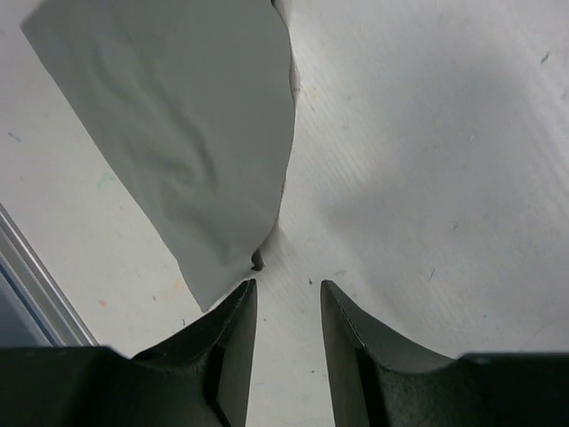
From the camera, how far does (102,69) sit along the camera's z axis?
0.23 metres

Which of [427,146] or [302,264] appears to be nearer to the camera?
[427,146]

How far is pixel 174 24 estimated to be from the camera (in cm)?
19.4

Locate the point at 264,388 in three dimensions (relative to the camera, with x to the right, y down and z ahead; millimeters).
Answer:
(-20, 124, 255)

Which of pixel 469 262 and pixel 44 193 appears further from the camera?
pixel 44 193

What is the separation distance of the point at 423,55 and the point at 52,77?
0.831ft

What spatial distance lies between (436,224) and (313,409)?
0.16m

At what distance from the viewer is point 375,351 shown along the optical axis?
76mm

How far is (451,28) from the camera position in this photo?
0.460ft

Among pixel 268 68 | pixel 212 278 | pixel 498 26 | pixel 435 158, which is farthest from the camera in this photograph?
pixel 212 278

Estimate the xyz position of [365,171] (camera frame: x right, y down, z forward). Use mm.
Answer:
(37, -24, 173)

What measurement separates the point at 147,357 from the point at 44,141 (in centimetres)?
28.1

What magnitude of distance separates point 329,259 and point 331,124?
7.3 centimetres

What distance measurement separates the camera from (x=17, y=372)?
3.1 cm

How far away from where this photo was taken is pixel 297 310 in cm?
21.9

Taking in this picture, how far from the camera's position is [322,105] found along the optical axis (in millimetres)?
172

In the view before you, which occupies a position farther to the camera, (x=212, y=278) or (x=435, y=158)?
(x=212, y=278)

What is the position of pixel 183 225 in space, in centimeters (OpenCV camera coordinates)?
(-7.3, 0.4, 23.8)

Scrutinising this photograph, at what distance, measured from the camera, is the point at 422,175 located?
16.2 cm

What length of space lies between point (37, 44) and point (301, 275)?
0.25 m

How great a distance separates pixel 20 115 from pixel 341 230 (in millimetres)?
279

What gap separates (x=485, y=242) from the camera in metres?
0.16

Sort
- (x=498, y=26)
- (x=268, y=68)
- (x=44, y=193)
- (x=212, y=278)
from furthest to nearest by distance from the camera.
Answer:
1. (x=44, y=193)
2. (x=212, y=278)
3. (x=268, y=68)
4. (x=498, y=26)
